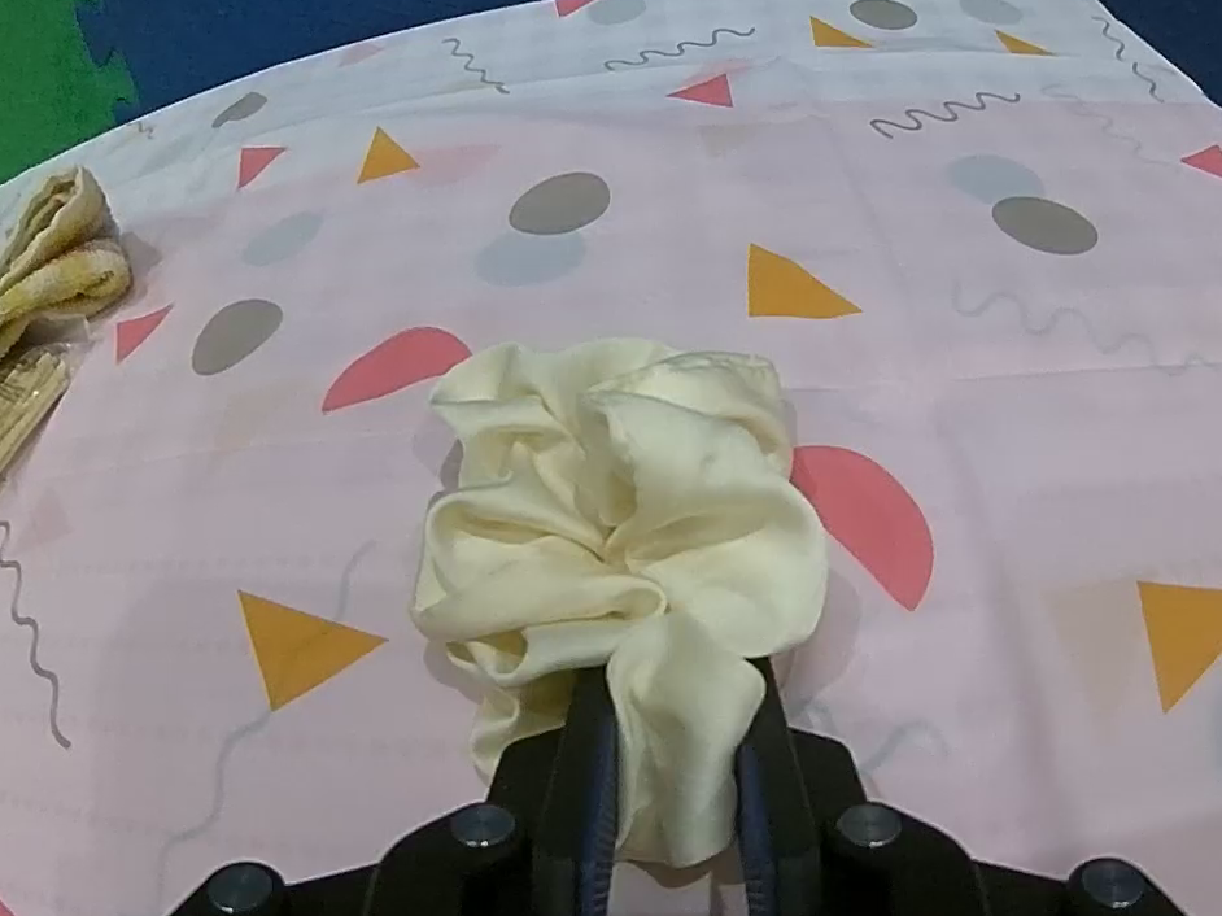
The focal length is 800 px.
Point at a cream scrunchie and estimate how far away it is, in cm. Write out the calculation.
Location: (620, 496)
Endpoints: (415, 580), (819, 619)
Apparent size = √((819 − 415)² + (619 − 580)²) = 406 px
Actual size ≈ 6.4 cm
Distance from the camera = focal length × actual size / apparent size = 800 × 6.4 / 406 = 12.6 cm
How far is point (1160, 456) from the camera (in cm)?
14.8
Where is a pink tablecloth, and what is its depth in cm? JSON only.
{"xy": [1073, 341], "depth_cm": 17.3}
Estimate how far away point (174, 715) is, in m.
0.132
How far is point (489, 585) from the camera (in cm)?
11.4
